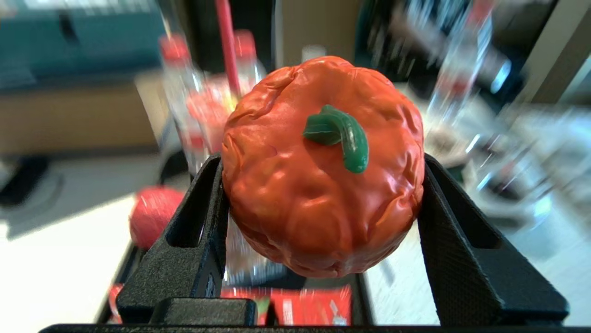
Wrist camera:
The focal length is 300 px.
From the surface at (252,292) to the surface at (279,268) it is 4.0 centimetres.
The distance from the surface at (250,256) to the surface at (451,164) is 34.0 centimetres.
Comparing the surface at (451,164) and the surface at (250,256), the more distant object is the surface at (451,164).
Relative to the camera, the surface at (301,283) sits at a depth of 35.5 centimetres.
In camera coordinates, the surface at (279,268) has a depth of 35.7 centimetres.
